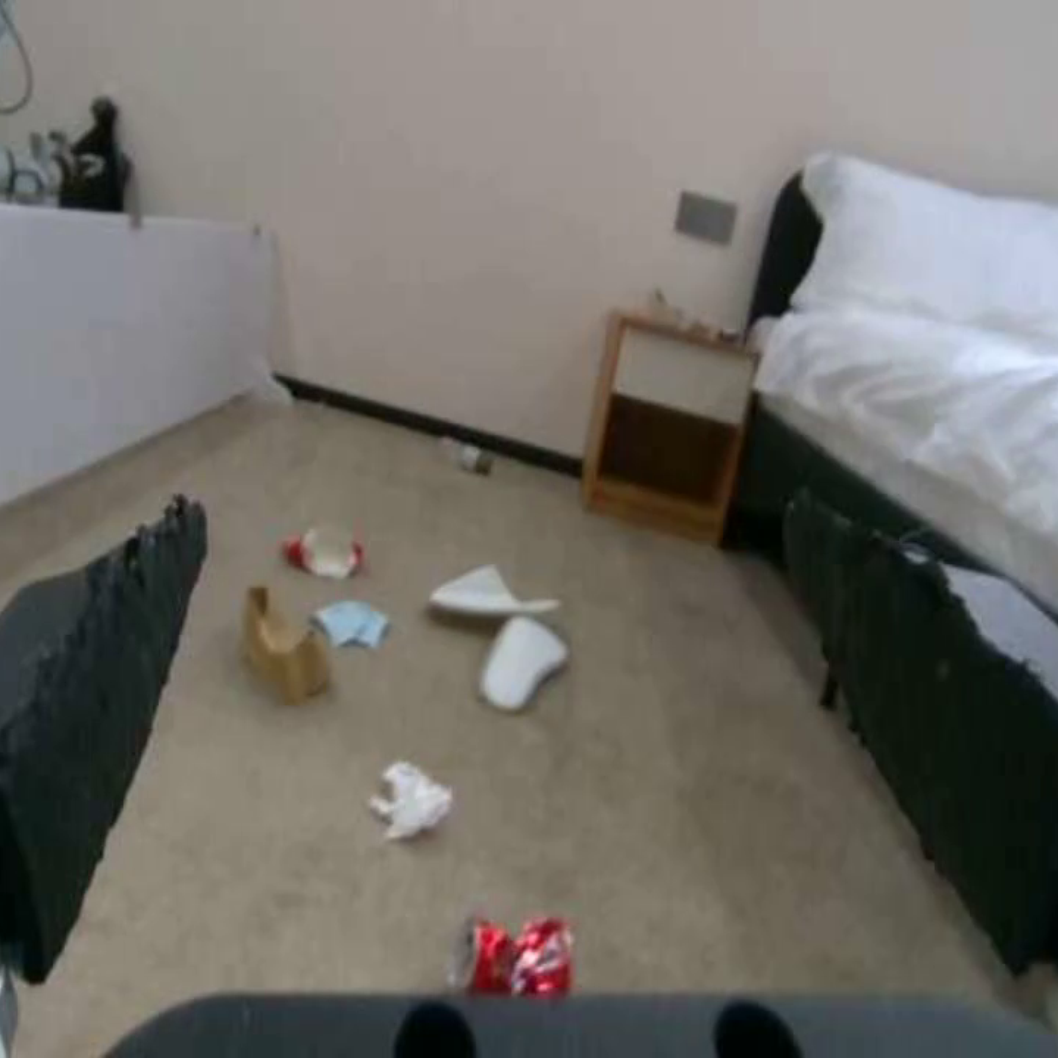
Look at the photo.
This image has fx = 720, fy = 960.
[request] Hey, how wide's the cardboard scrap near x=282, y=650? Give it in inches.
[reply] 4.1 in
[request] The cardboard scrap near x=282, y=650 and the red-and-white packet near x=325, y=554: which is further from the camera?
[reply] the red-and-white packet
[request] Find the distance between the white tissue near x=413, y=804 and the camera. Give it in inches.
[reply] 34.7 in
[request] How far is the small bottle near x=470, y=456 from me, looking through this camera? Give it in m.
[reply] 2.211 m
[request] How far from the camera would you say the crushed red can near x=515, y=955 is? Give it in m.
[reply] 0.696 m
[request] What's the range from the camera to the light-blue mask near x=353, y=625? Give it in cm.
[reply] 123.9 cm
